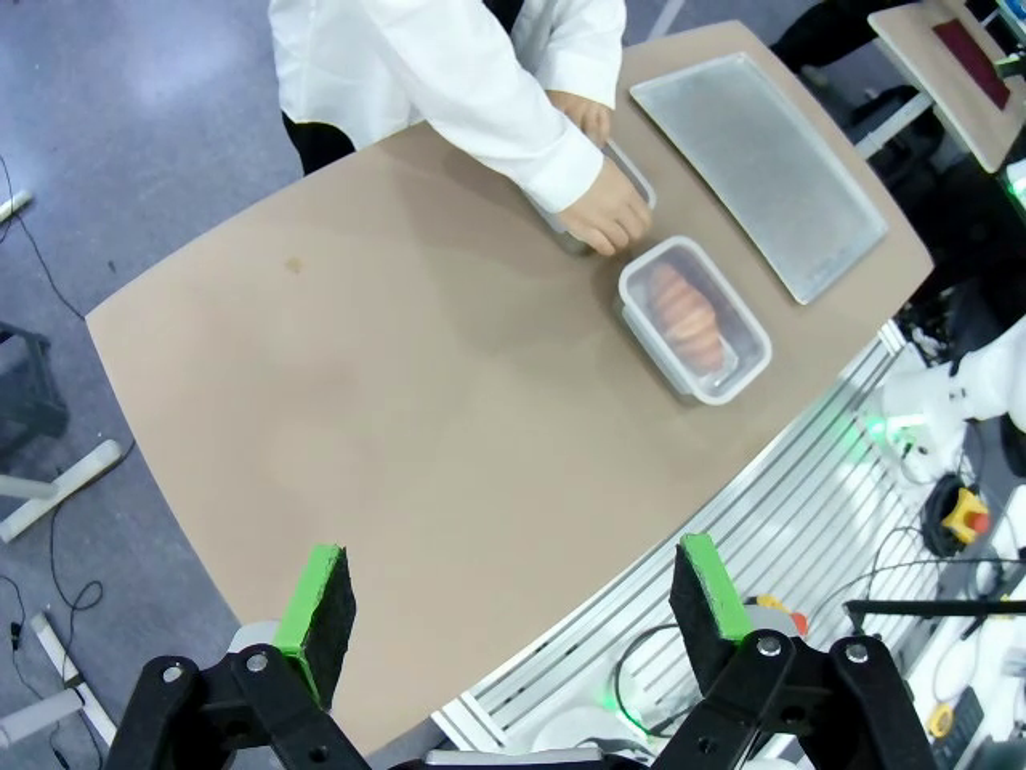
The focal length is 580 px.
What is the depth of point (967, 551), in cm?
87.3
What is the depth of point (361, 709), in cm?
52.8
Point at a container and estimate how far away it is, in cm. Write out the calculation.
Position in the image: (743, 336)
Edge pixels: (641, 256), (742, 389)
Span in pixels = sqrt((742 - 641)^2 + (389 - 256)^2) = 167 px
True span ≈ 19.3 cm
Distance from the camera = focal length * true span / span in pixels = 580 * 19.3 / 167 = 67.0 cm
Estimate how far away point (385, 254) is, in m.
0.647
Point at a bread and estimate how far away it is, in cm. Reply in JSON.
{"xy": [685, 316], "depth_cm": 66.4}
